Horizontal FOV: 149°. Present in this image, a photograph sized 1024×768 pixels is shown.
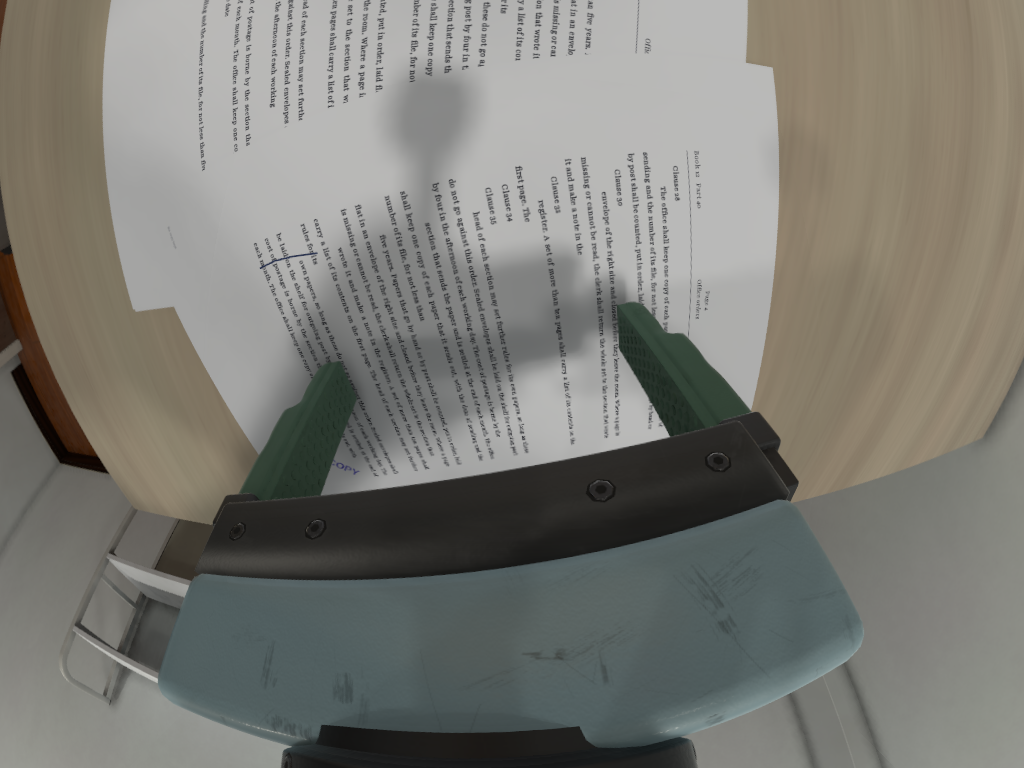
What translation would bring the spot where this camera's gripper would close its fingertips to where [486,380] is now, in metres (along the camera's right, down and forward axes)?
(0.001, 0.010, 0.031)

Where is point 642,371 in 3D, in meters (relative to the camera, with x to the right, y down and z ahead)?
(0.043, -0.004, 0.125)

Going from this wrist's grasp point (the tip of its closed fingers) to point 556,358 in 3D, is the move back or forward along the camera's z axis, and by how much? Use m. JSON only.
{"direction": "forward", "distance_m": 0.026}

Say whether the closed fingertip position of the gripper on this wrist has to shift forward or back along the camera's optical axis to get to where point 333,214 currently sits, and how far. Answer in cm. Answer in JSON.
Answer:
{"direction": "back", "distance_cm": 1.8}

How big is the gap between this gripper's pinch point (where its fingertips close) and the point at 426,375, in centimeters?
3.8

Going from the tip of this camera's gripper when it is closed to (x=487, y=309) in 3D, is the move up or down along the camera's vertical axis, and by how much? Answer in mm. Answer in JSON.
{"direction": "up", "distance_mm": 19}

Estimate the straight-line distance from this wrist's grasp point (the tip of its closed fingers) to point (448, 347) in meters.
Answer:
0.025

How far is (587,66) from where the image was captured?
0.356 feet

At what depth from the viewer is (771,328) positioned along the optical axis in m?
0.176

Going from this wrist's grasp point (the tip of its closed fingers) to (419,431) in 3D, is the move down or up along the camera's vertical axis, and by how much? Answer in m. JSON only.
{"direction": "down", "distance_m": 0.036}

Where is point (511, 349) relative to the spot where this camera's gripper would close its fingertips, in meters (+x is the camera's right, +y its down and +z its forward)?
(0.013, -0.003, 0.022)

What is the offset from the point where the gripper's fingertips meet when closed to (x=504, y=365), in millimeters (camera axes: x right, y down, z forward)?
(10, 4, 27)

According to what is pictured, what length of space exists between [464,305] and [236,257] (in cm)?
10.6

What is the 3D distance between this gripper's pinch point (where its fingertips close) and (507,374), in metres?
0.032

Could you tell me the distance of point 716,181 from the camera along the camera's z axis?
0.438 feet

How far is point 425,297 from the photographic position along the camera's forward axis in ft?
0.514

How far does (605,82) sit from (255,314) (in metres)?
0.177

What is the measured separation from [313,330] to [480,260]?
82 millimetres

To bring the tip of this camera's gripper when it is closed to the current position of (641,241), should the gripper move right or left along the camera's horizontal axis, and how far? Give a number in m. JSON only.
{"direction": "right", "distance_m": 0.067}

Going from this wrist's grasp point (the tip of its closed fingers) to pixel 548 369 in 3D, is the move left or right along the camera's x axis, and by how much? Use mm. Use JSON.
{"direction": "right", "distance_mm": 30}
